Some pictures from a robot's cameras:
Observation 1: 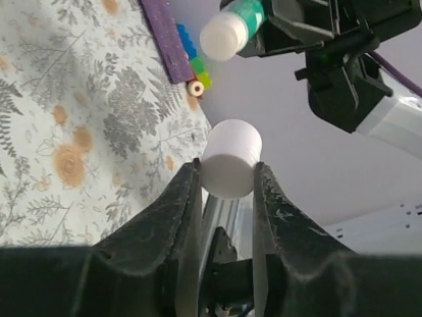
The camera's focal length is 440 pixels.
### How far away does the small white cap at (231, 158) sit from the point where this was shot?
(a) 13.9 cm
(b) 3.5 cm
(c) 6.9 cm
a

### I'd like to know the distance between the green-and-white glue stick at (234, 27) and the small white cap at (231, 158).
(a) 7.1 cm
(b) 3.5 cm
a

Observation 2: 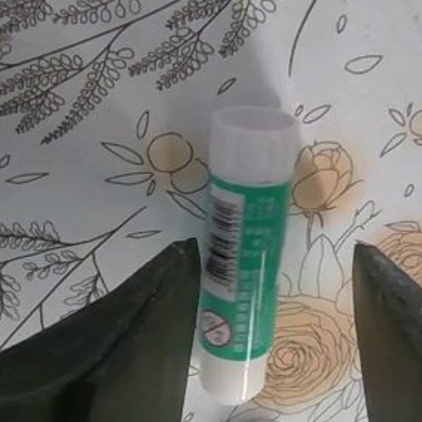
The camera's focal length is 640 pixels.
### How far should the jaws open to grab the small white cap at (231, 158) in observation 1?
1.8 cm

